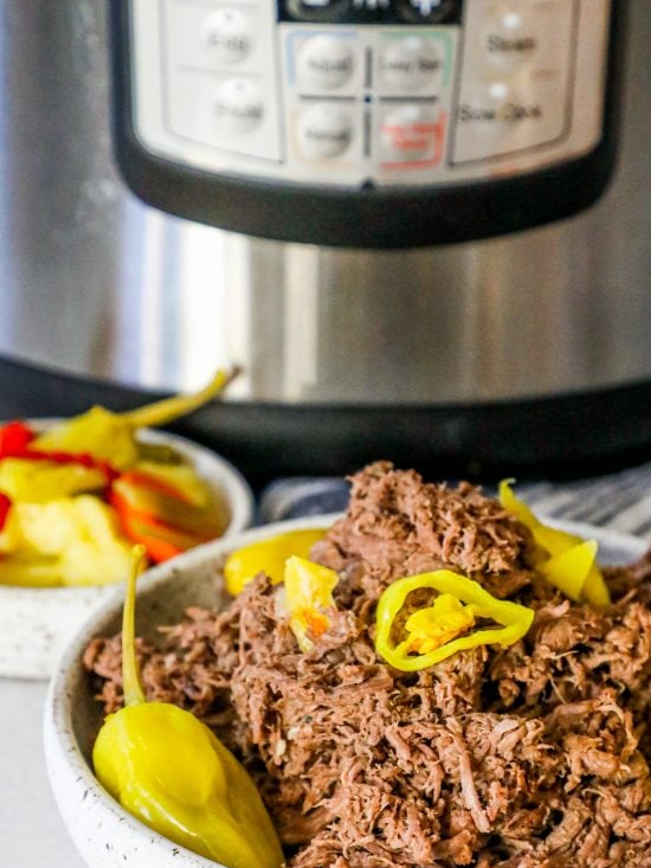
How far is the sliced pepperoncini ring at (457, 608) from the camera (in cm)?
58.5
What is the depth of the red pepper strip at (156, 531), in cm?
69.4
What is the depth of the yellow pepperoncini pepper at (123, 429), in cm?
72.1
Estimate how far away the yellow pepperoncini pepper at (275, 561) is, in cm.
64.9
